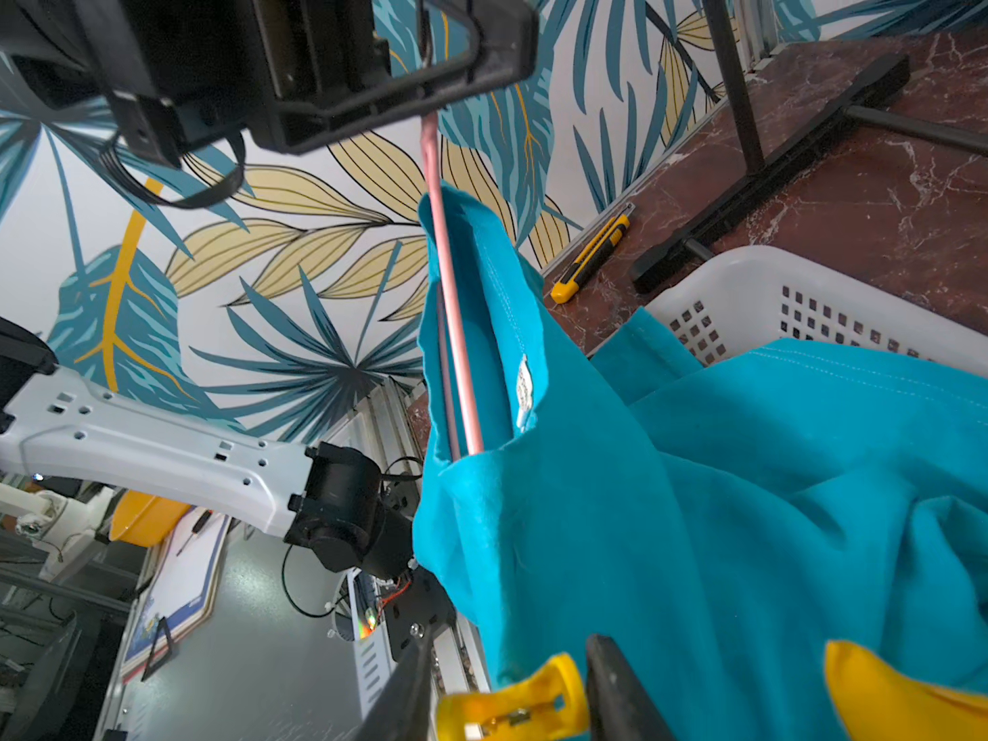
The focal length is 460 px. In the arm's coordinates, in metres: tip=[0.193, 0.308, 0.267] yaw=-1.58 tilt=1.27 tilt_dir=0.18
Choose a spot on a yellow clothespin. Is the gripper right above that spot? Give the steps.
Yellow clothespin: at (511, 710)
Going straight down, the gripper lands at: (524, 668)
Error right in the image ≈ -0.003 m
Error up in the image ≈ -0.008 m
Image right, in the arm's axes = (cos(yaw), sin(yaw)) = (cos(-1.58), sin(-1.58)) = (-0.009, -1.000)
Image up, in the arm's axes = (-sin(yaw), cos(yaw)) = (1.000, -0.009)
Move = error right × image right + error up × image up = -0.003 × (-0.009, -1.000) + (-0.008) × (1.000, -0.009) = (-0.008, 0.003) m
Goal = tip + move = (0.193, 0.308) + (-0.008, 0.003) = (0.185, 0.311) m
Length of the move = √((-0.008)² + 0.003²) = 0.009 m
Lined up (within 0.02 m)? 0.009 < 0.02, so yes
